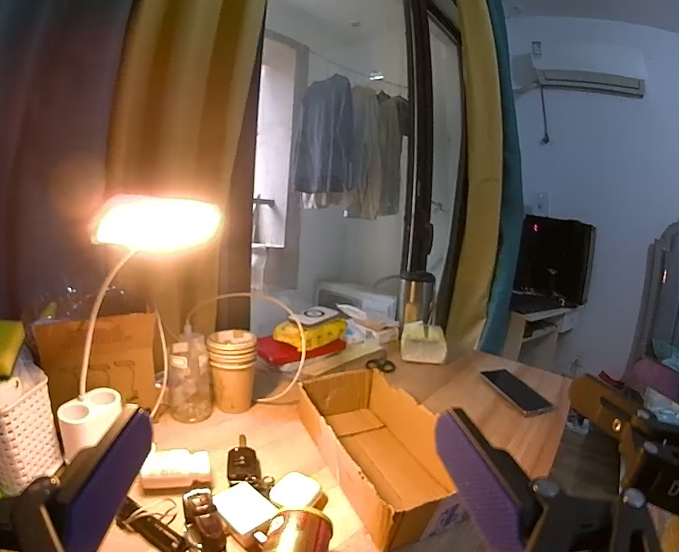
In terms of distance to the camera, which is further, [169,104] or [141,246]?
[169,104]

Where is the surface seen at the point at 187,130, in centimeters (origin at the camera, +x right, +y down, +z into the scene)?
(-24.2, -24.8, 51.9)

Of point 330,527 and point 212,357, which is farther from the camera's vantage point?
point 212,357

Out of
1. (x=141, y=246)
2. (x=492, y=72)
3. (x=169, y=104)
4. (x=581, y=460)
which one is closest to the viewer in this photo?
(x=141, y=246)

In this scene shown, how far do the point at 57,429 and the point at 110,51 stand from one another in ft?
1.65

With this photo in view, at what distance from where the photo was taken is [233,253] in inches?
29.38

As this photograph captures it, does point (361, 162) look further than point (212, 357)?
Yes

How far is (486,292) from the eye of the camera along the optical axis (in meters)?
1.30

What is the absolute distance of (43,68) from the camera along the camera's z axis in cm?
29.7

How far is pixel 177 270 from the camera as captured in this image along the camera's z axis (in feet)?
1.83

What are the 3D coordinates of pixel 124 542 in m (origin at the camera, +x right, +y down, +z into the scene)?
(-0.190, 0.242, 0.213)

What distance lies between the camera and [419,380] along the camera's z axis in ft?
2.13

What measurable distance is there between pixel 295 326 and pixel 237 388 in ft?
0.73

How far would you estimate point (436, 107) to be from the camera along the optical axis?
1.44m

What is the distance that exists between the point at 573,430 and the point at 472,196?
148.8 centimetres

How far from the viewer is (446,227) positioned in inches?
57.68

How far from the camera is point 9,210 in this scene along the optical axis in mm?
314

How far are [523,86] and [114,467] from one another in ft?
8.86

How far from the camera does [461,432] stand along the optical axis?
0.305ft

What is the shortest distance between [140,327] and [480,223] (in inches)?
49.41

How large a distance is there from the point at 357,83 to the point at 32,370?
163.9cm

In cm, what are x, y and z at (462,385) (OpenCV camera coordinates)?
(23.9, 20.1, 63.0)

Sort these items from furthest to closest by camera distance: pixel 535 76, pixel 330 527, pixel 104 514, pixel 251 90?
pixel 535 76 > pixel 251 90 > pixel 330 527 > pixel 104 514
